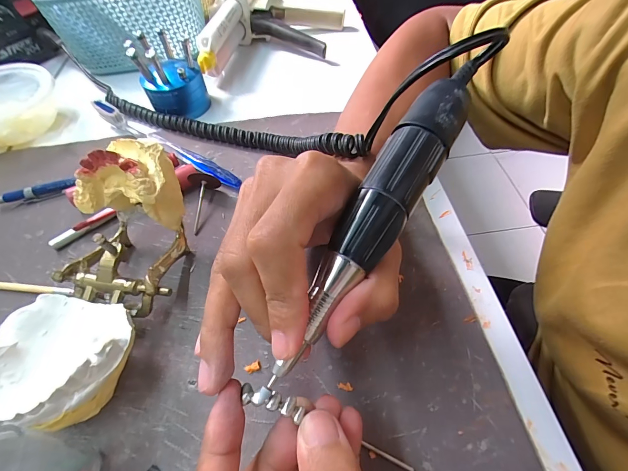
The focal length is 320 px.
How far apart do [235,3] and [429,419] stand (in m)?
0.445

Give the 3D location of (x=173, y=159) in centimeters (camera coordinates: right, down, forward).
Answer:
(-12.3, -6.6, 28.1)

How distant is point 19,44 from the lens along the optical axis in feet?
1.295

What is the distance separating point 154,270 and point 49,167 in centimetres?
19.8

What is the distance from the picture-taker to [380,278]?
13.6cm

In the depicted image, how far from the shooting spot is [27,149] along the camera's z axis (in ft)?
1.032

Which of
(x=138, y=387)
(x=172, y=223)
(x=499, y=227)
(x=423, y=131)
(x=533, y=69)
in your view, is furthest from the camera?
(x=499, y=227)

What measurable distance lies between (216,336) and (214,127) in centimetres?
22.7

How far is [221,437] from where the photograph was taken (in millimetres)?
119

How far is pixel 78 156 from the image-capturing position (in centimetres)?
30.8

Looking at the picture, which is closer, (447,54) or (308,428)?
(308,428)

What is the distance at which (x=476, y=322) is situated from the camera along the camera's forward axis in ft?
0.639

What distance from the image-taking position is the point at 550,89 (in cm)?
24.1

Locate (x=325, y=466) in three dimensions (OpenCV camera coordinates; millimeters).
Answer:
(4, 78, 109)

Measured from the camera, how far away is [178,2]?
34.4cm

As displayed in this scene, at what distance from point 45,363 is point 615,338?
12.82 inches

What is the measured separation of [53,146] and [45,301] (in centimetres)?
21.5

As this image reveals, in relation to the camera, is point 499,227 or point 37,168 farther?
point 499,227

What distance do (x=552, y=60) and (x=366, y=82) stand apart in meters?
0.134

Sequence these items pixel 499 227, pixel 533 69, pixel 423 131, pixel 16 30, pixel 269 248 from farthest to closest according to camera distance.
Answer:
pixel 499 227 → pixel 16 30 → pixel 533 69 → pixel 423 131 → pixel 269 248

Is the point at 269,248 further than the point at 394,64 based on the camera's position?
No

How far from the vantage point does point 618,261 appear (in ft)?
0.677

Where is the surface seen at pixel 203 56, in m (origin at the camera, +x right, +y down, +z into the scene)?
(-0.113, -0.184, 0.330)
